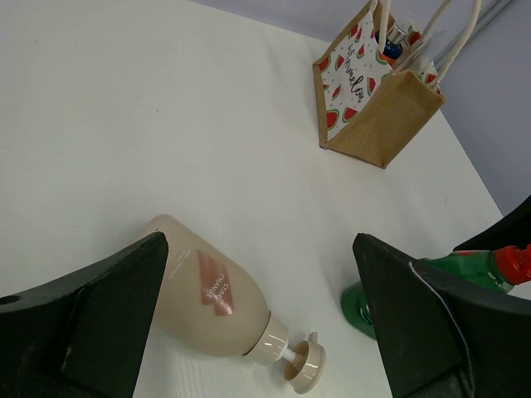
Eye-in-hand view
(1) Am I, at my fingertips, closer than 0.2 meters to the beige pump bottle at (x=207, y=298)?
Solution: yes
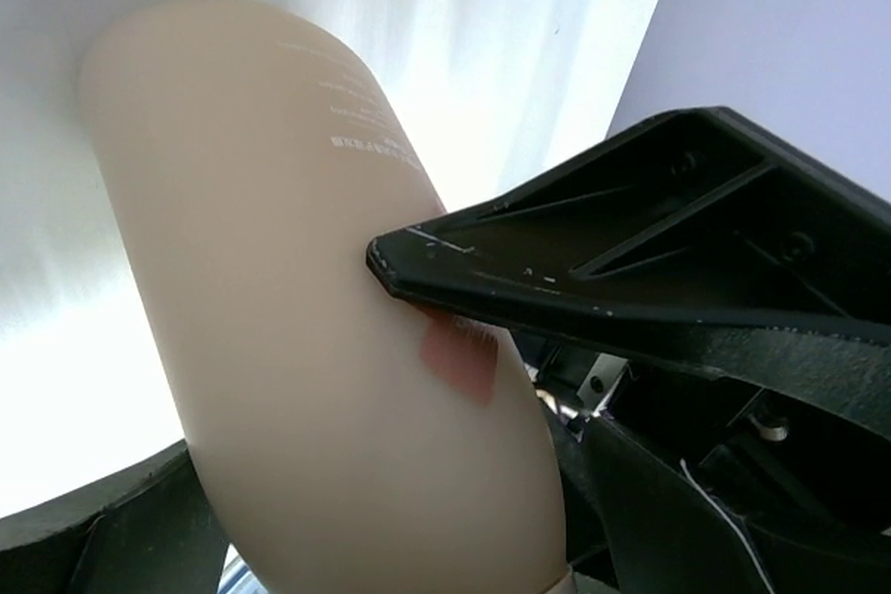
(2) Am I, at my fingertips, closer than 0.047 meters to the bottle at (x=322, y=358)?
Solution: no
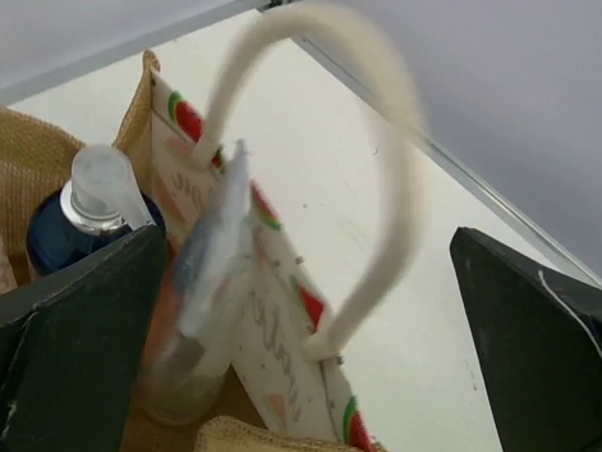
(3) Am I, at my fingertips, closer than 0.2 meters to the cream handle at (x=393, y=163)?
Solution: no
